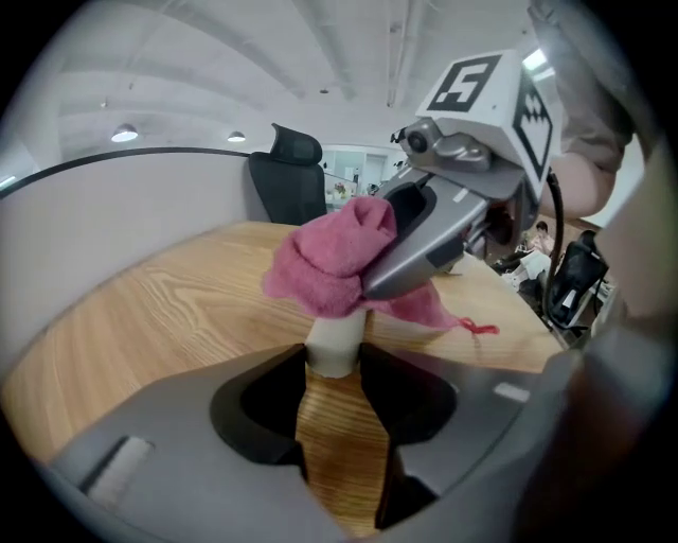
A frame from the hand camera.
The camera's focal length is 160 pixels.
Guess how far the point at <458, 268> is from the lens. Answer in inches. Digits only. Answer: 11.1
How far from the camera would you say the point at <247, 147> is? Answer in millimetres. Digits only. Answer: 4566
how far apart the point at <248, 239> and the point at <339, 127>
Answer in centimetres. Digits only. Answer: 553.1
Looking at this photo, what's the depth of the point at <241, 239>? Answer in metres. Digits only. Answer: 0.364
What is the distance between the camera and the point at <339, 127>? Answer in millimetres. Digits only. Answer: 3915
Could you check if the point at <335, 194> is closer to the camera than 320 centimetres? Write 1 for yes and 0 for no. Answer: 1
